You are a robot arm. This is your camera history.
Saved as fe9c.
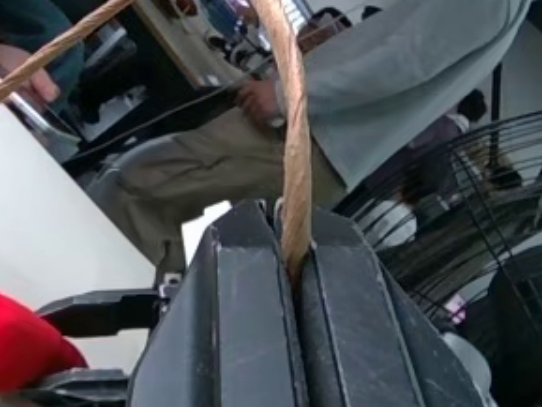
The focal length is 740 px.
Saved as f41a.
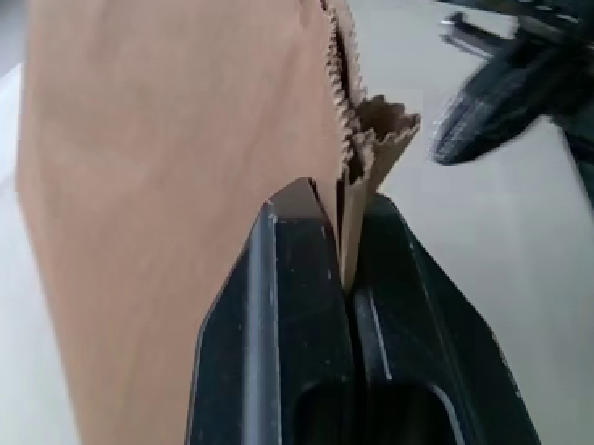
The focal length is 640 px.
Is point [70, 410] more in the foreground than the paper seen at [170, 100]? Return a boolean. false
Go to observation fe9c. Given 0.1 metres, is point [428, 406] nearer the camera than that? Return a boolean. true
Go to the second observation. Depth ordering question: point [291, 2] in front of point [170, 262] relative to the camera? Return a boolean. true
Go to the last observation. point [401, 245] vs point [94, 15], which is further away point [94, 15]
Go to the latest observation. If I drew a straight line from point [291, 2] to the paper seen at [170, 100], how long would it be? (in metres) 0.049 metres
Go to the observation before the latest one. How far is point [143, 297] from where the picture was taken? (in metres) 0.392 metres
